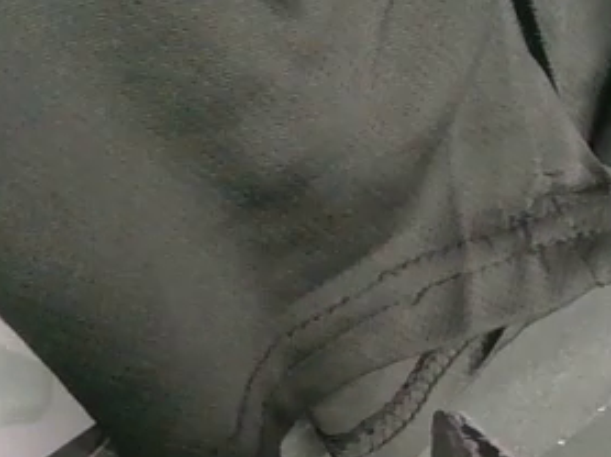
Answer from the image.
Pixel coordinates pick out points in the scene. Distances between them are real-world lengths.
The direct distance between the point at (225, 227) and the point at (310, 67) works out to 1 inch.
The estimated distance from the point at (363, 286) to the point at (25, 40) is 3 inches.
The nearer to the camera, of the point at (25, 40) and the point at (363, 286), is the point at (25, 40).
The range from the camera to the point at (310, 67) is 5 inches.
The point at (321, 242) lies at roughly 6 inches from the camera.
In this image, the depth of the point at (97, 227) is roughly 5 inches.
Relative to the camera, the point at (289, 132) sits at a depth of 5 inches.
